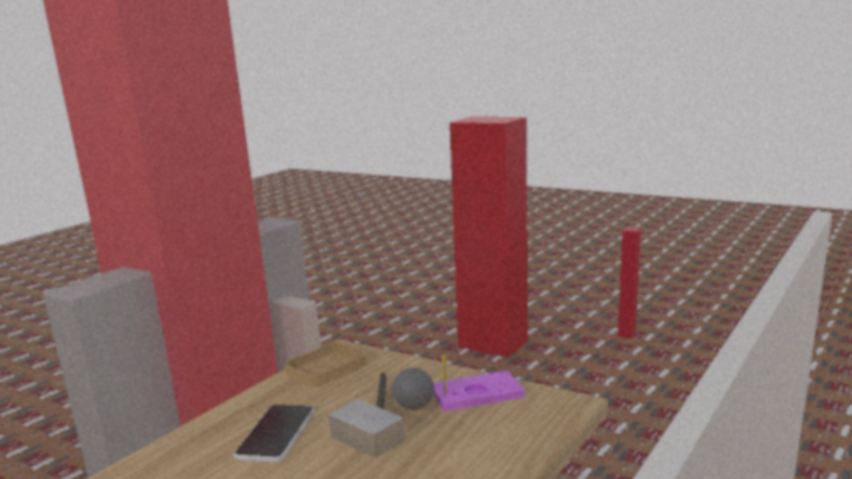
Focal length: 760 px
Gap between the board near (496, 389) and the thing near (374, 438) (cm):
10.2 centimeters
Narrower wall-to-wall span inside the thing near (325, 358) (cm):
8.9 centimeters
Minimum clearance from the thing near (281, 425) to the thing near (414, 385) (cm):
12.7 centimeters
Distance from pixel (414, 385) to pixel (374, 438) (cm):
13.2 centimeters
